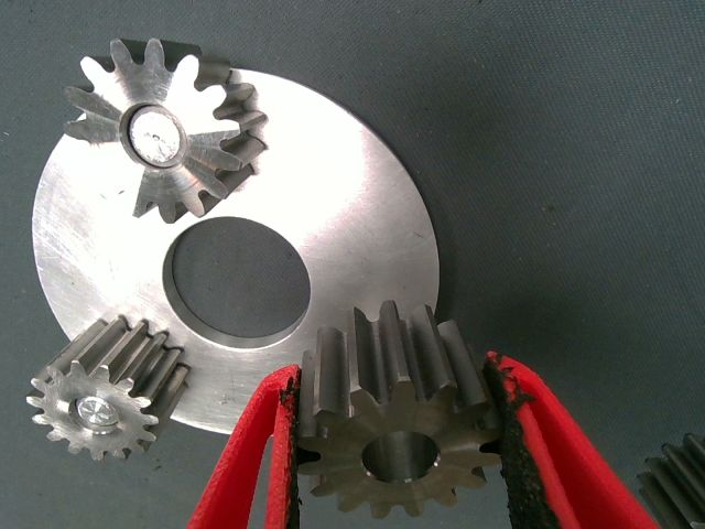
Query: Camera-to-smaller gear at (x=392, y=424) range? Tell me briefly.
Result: 3.2 inches from the camera.
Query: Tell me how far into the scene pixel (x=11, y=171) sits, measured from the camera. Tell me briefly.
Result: I'd estimate 5.3 inches.
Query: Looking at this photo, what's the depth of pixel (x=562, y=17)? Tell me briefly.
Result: 4.8 inches.
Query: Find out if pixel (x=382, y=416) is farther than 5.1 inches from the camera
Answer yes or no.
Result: No.
